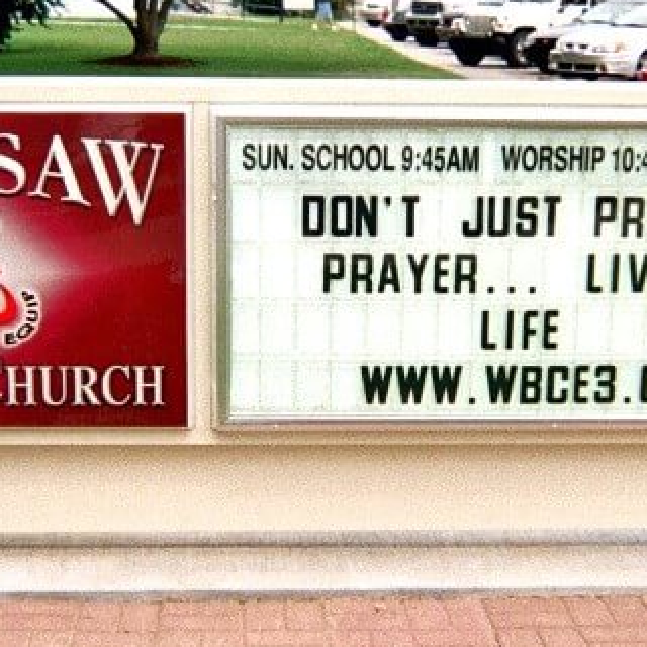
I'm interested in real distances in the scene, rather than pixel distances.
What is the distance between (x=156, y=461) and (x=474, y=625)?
4.07ft

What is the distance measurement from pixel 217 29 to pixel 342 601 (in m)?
48.0

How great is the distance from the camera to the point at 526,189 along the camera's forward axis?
531 centimetres

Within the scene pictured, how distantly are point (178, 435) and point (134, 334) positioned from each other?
1.23 ft

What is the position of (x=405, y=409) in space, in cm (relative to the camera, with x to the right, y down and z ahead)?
(28, 29, 540)

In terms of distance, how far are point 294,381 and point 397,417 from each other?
1.21 feet

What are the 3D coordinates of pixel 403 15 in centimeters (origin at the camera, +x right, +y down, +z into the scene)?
(226, -872, 4512)

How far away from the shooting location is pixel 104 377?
209 inches

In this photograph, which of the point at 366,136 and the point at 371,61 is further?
the point at 371,61

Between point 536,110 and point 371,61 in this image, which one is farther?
point 371,61

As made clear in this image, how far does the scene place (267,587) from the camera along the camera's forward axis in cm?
530

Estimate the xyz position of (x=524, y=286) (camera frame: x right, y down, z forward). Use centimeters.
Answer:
(68, -13, 538)

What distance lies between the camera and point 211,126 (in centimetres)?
520

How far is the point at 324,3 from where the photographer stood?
5529 cm

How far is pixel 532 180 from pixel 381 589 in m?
1.45

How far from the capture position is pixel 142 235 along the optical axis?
5.24 m

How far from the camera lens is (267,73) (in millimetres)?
29694

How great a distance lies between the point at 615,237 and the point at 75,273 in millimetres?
1810

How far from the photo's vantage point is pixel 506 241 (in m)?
5.35

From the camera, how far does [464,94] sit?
521 cm

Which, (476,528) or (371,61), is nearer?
(476,528)
